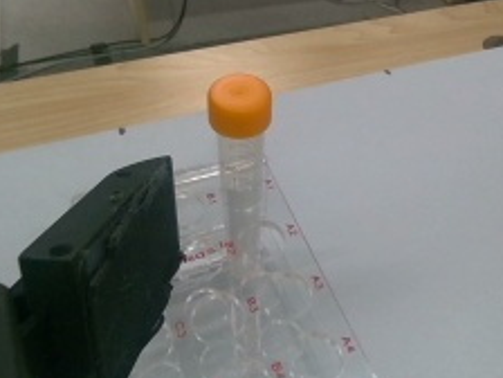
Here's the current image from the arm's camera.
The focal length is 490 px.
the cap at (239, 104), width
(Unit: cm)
2.1
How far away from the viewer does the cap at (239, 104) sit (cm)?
15.3
